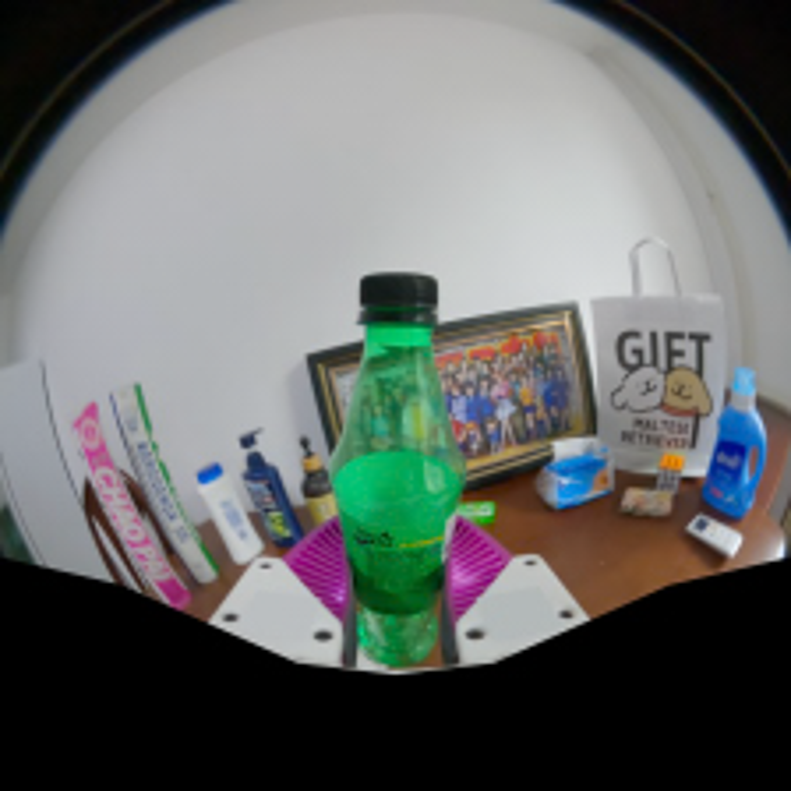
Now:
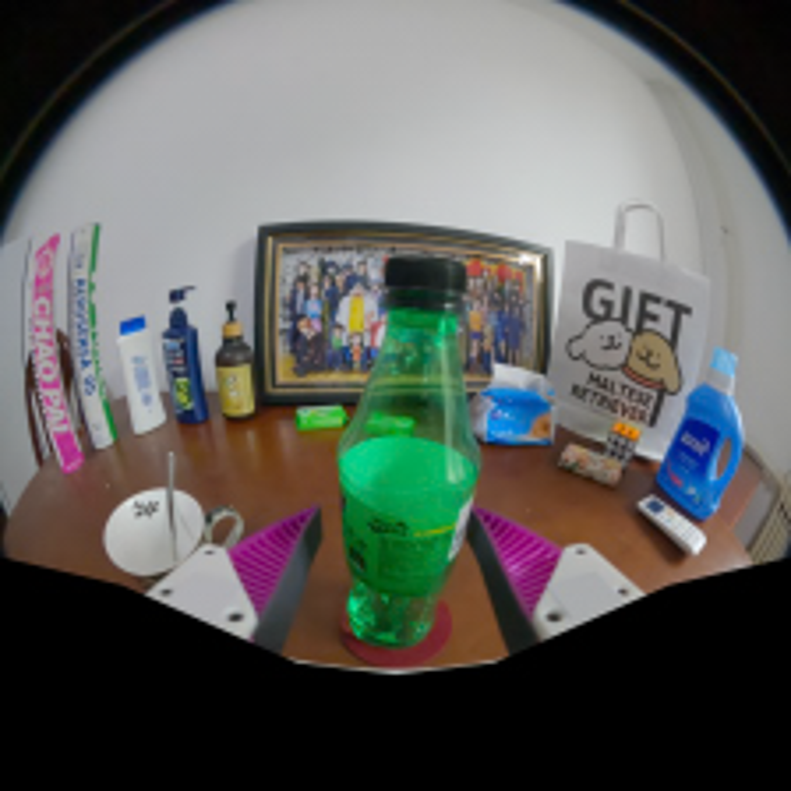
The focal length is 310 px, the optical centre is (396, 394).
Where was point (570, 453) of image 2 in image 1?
[628, 499]
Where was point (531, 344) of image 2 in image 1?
[577, 398]
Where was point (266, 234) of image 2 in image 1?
[315, 362]
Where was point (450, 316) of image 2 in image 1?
moved
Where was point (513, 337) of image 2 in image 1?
[561, 399]
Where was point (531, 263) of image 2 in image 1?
[561, 322]
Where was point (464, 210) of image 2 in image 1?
[488, 287]
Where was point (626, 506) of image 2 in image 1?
[678, 532]
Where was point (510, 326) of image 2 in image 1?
[556, 390]
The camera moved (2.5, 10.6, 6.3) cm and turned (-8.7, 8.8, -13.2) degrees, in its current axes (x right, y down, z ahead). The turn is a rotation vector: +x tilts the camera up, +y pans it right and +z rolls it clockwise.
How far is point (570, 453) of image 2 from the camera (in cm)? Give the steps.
Match in image 1: (628, 499)
Lens distortion: too large to triangulate
Depth: about 41.5 cm
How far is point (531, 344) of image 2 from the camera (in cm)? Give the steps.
Match in image 1: (577, 398)
Lens distortion: too large to triangulate
Depth: about 63.4 cm
